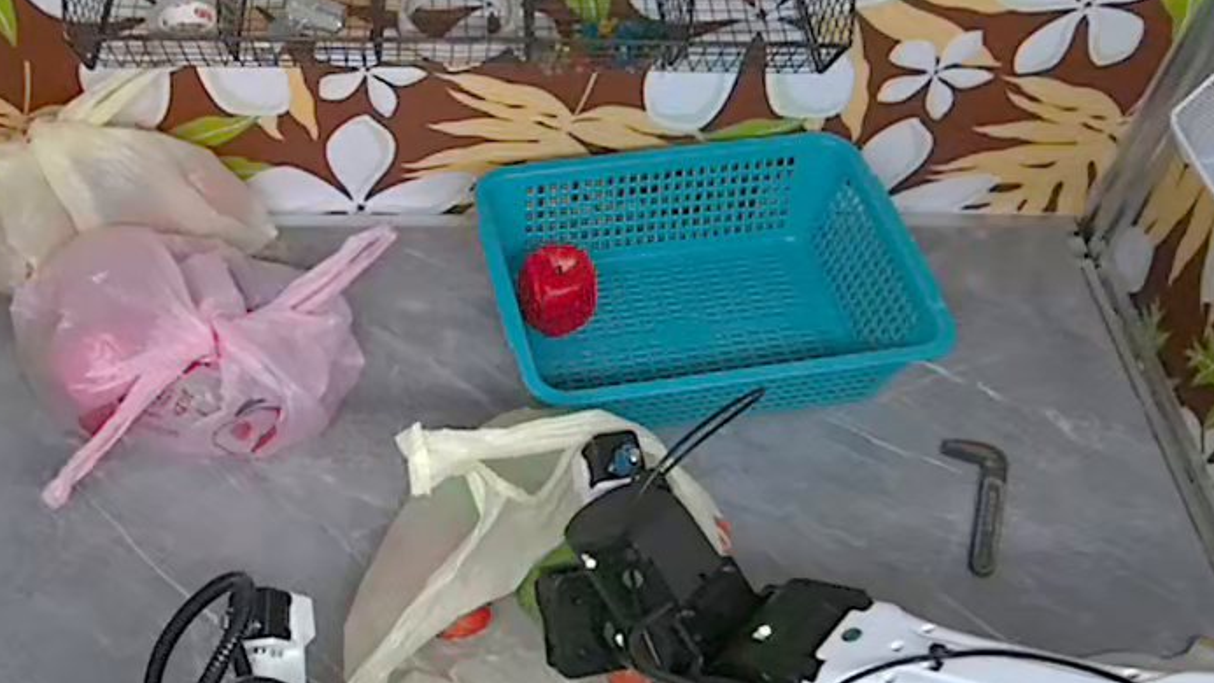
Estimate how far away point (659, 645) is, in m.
0.677
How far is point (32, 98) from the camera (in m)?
1.157
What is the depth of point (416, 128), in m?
1.180
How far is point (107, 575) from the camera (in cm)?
101.1
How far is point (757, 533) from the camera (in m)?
1.018
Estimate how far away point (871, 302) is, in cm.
110.7
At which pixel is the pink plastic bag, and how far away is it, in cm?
(214, 358), 101.1 cm
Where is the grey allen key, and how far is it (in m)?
(992, 461), 1.053 m
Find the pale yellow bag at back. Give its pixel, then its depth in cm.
(95, 161), 107.0 cm
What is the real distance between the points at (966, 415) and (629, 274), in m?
0.315
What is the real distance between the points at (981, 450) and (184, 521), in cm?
65.8
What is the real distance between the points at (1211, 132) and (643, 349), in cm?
52.4
